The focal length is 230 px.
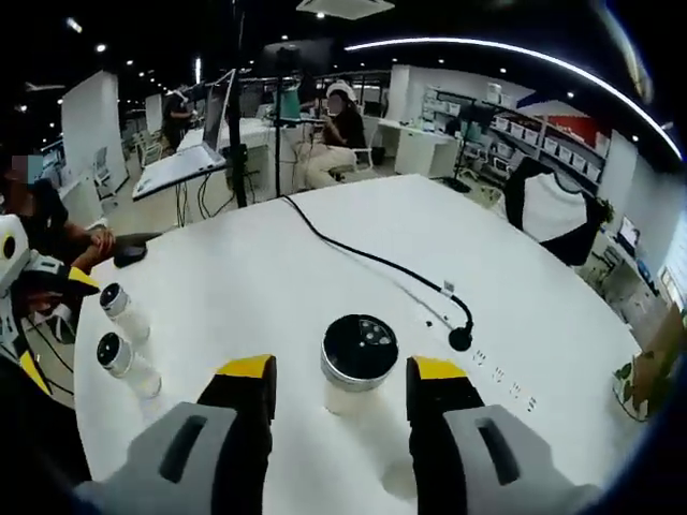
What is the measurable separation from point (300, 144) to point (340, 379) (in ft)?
6.721

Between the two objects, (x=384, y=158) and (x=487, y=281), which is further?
(x=384, y=158)

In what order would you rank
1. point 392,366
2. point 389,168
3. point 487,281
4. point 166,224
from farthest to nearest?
point 389,168 > point 166,224 > point 487,281 > point 392,366

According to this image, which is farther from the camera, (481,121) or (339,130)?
(481,121)

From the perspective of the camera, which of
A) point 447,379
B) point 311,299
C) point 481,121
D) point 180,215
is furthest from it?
point 481,121

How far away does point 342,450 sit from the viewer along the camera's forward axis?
0.556 feet

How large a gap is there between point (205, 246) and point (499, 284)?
2.010 ft

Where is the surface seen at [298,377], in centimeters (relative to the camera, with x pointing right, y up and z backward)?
(-4.8, -14.0, -23.5)

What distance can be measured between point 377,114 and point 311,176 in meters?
4.854

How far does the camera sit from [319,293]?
34.1cm

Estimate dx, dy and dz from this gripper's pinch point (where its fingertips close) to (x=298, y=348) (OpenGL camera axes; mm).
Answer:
(-63, -59, -138)

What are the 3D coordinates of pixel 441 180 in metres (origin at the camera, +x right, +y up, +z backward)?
(1.706, 1.280, -3.370)

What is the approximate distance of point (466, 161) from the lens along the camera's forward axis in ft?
12.076

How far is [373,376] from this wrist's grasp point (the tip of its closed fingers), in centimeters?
2.2

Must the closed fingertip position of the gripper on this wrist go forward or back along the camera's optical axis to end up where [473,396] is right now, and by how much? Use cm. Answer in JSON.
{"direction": "back", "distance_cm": 7.2}

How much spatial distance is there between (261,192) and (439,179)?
2846 millimetres

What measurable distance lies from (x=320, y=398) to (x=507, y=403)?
0.253 m

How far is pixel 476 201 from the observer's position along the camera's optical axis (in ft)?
9.159

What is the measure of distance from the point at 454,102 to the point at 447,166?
2129 mm

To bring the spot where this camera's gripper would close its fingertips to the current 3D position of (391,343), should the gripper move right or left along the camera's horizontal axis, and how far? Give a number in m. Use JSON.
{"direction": "right", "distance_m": 0.025}

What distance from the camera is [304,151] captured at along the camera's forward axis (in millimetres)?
1822

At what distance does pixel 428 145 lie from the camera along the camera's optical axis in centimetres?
284.6

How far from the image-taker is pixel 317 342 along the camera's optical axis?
27.5 centimetres

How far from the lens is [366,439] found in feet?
0.590

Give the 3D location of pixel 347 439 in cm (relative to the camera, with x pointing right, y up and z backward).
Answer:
(0.8, -19.0, -18.0)

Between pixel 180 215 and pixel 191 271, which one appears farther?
pixel 180 215

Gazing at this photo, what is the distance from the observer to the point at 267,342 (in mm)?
267
